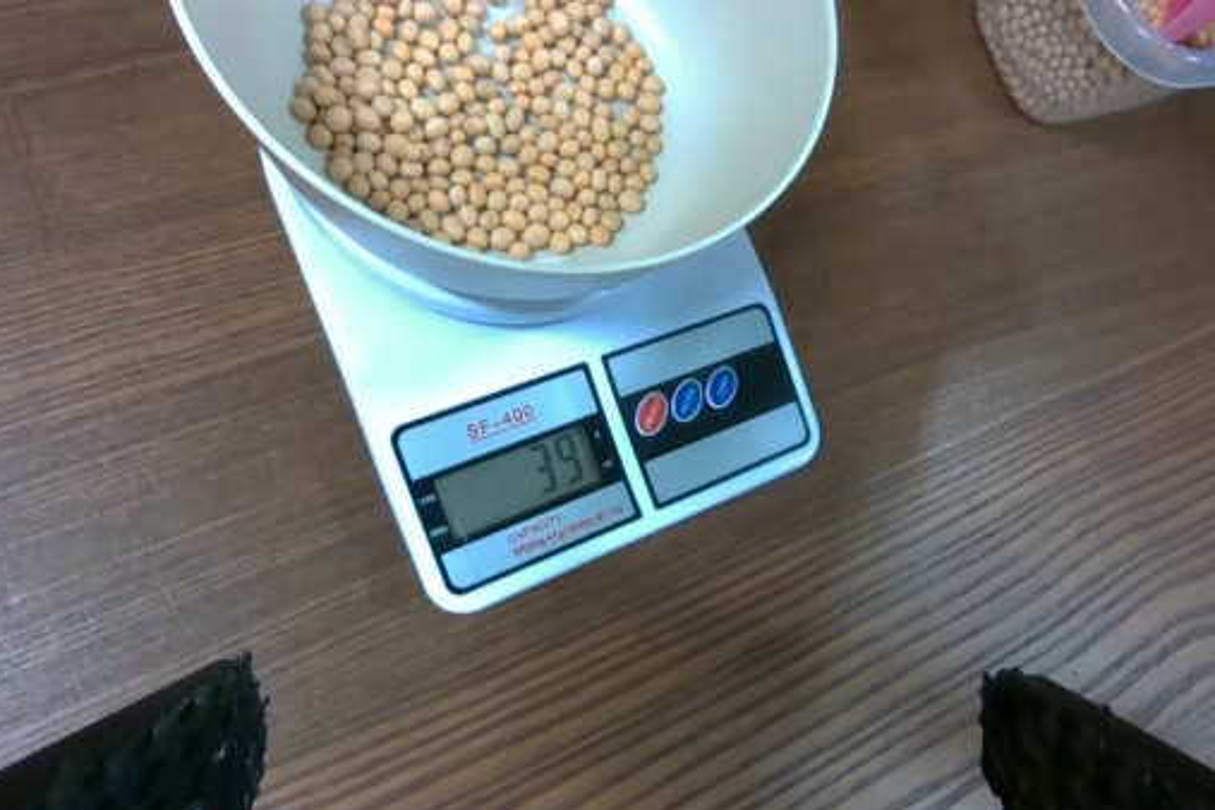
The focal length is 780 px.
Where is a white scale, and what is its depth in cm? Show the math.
Position in the image: (569, 430)
Edge pixels: (352, 391), (748, 240)
Size in pixels = √((748 - 352)² + (391 - 240)²) = 424 px
True size ≈ 14.8 cm
Depth = focal length × true size / size in pixels = 780 × 14.8 / 424 = 27.2 cm
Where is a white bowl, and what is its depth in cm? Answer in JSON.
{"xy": [744, 51], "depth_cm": 24.2}
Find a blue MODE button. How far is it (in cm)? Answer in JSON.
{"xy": [722, 382], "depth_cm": 27.7}
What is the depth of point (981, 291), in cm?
34.7
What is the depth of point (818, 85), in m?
0.210
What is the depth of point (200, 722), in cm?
8.2
